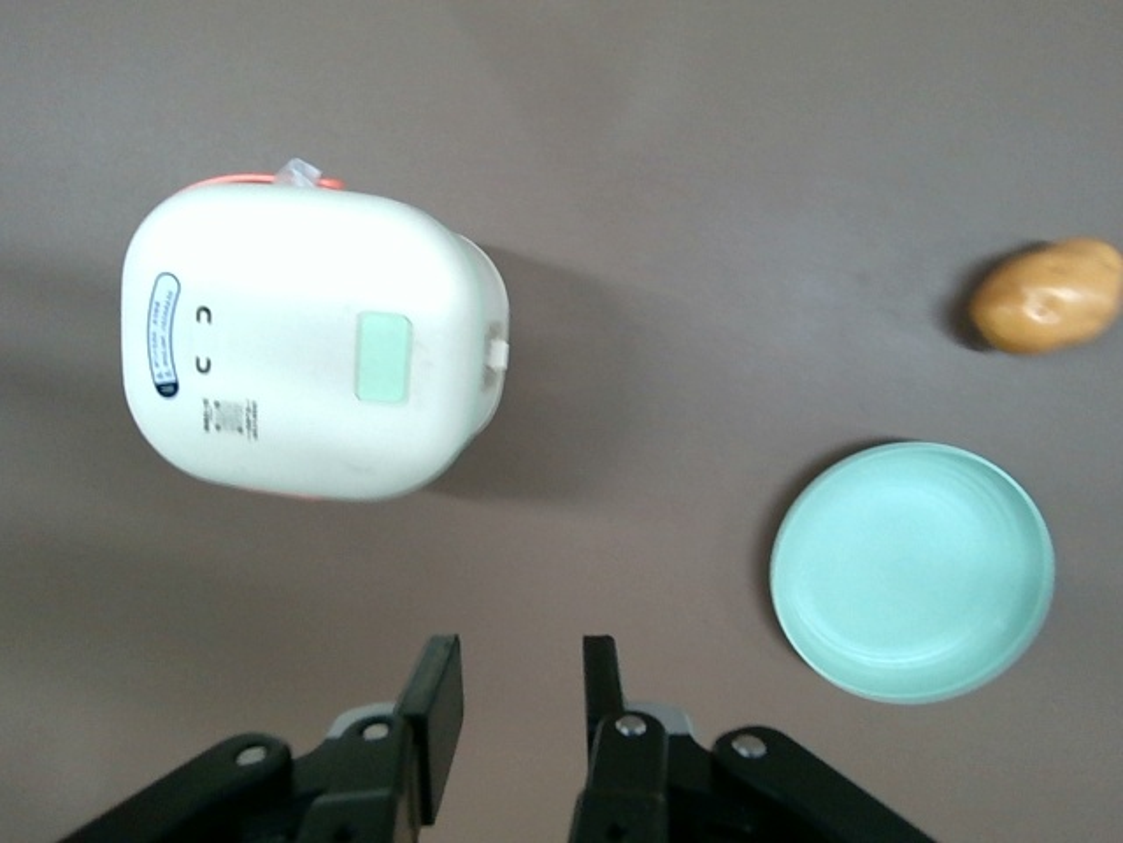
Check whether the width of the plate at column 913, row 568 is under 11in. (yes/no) yes
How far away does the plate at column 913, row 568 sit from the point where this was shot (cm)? 50.8
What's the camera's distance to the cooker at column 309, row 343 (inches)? 13.2
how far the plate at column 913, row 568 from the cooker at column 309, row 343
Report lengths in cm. 45.1
